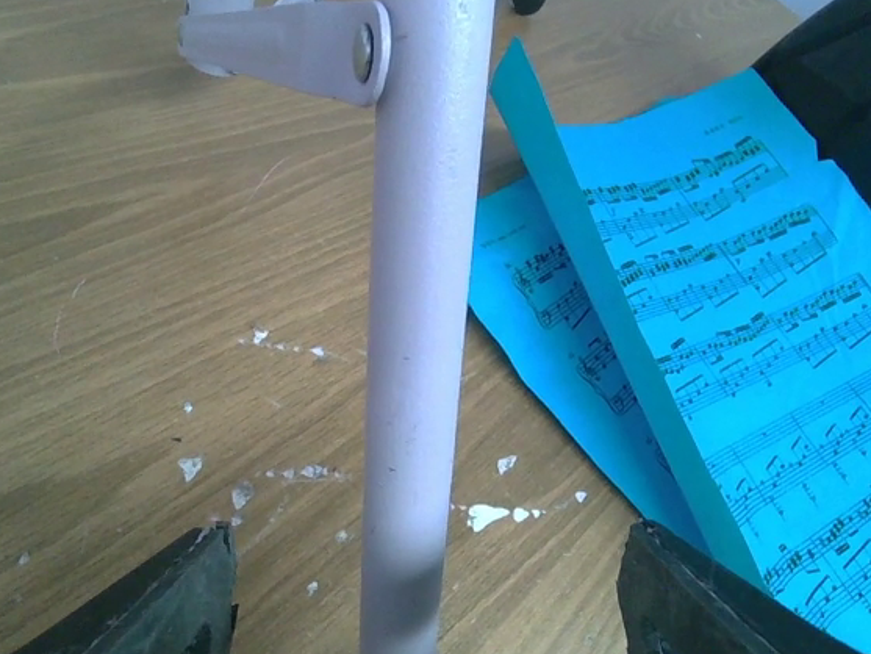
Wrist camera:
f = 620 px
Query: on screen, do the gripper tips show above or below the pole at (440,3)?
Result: Below
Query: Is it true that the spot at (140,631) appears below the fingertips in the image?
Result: Yes
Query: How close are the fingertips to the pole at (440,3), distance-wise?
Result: Approximately 7.6 centimetres
